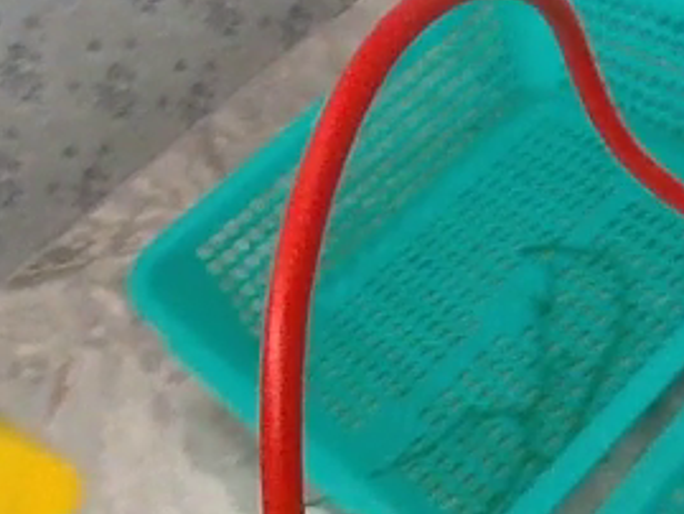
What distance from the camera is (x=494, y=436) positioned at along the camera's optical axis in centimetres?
54.0

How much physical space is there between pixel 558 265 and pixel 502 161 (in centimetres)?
9.6

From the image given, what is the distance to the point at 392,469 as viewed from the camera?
541mm

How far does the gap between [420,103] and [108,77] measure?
270 millimetres

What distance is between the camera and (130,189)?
0.741 meters

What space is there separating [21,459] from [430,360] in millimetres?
318

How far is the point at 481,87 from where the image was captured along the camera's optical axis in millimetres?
660

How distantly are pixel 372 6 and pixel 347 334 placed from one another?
1.078 ft

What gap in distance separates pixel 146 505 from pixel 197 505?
0.031 metres

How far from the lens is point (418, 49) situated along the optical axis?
61.1 cm

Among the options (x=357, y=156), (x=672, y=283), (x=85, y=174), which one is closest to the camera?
(x=672, y=283)

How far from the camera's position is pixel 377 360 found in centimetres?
58.8

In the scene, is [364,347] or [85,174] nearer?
[364,347]

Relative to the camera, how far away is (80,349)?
65.2cm

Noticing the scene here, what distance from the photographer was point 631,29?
60.9 cm

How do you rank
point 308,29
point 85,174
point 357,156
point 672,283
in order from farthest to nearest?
point 308,29 > point 85,174 > point 357,156 > point 672,283

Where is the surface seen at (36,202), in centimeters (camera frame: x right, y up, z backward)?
(-24.1, 4.3, -77.1)

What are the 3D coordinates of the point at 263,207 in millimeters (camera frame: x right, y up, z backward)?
(-46, 29, -579)

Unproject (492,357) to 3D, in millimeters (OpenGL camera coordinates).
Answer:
(85, -57, -572)

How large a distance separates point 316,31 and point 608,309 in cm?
36.4

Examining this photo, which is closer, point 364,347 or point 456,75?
point 364,347

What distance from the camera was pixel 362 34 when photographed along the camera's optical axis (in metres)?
0.795
